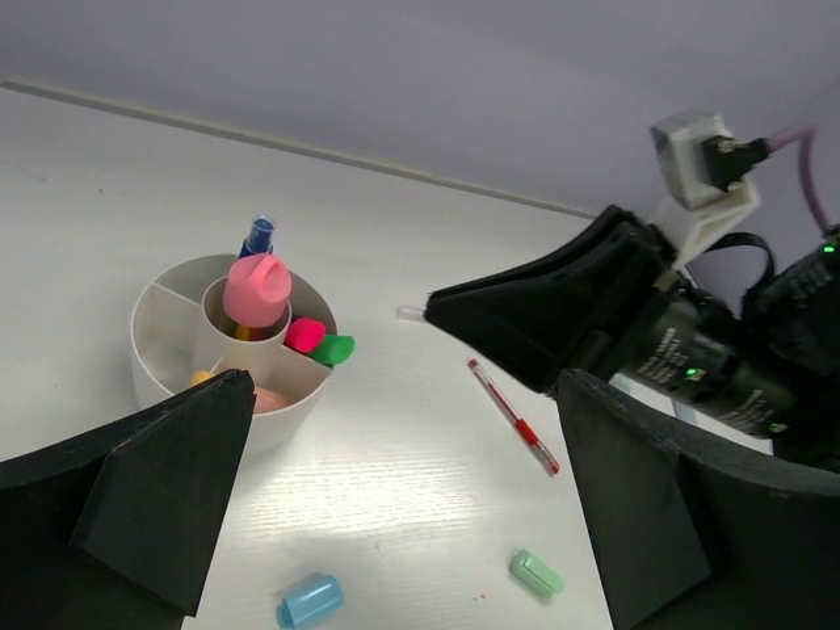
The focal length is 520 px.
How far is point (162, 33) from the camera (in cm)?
57.6
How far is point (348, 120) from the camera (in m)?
0.71
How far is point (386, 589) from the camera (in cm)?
39.7
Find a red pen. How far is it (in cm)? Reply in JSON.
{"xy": [520, 425], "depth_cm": 54.5}
